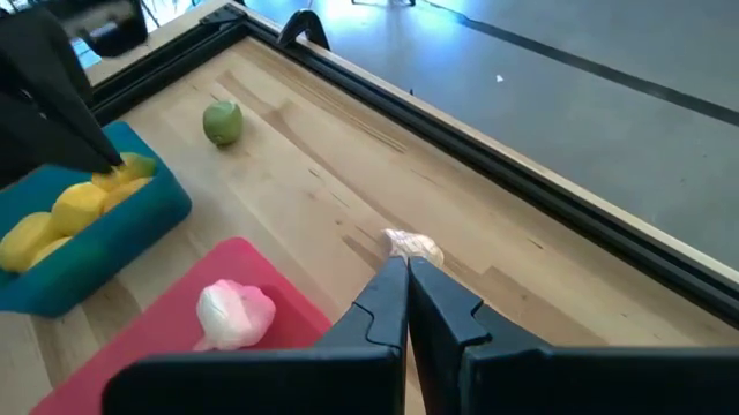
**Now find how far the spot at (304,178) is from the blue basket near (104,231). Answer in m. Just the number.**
0.190

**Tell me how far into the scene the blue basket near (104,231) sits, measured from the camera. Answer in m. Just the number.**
0.339

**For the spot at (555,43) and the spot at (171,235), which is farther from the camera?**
spot at (555,43)

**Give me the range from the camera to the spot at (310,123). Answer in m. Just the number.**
0.450

